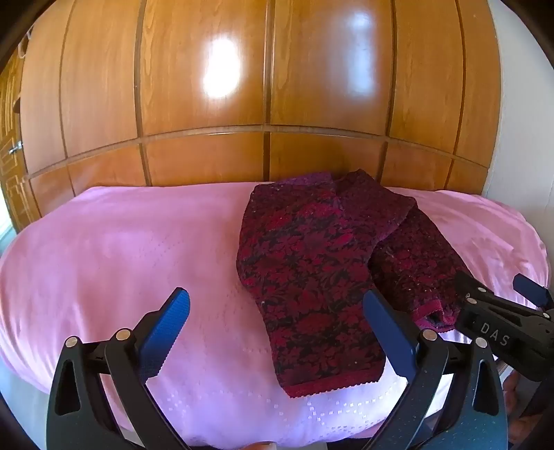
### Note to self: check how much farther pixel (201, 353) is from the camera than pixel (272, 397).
I'd say 3.1 cm.

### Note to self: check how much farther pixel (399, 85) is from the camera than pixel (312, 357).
I'd say 33.3 cm.

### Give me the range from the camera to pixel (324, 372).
That's 13.4 cm.

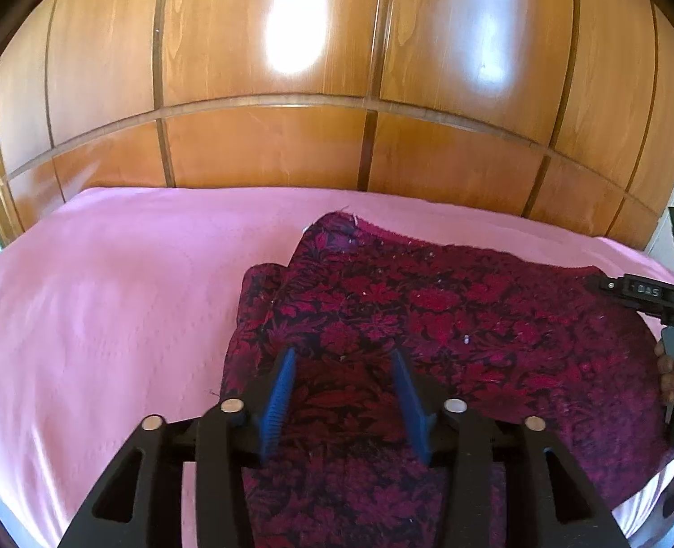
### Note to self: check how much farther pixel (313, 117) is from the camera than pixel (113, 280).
I'd say 16.1 cm.

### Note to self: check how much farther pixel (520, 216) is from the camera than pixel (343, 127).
I'd say 8.4 cm.

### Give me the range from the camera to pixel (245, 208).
That's 38.6 cm.

